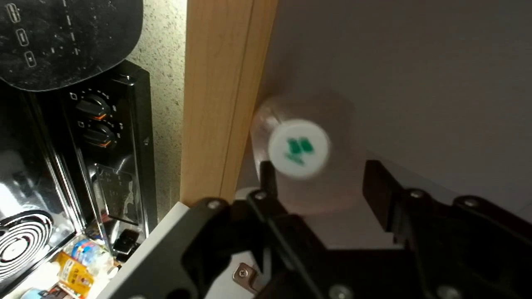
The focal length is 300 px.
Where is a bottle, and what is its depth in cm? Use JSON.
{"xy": [84, 249], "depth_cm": 114.7}
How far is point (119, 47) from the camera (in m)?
0.561
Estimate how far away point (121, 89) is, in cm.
58.3
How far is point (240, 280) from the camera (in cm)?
31.5
